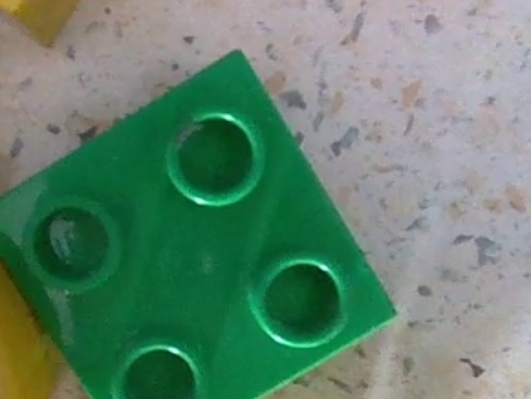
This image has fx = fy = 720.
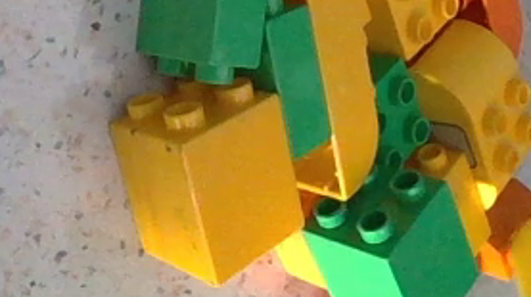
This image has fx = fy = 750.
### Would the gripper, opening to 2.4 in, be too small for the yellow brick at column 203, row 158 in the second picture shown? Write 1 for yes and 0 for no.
0

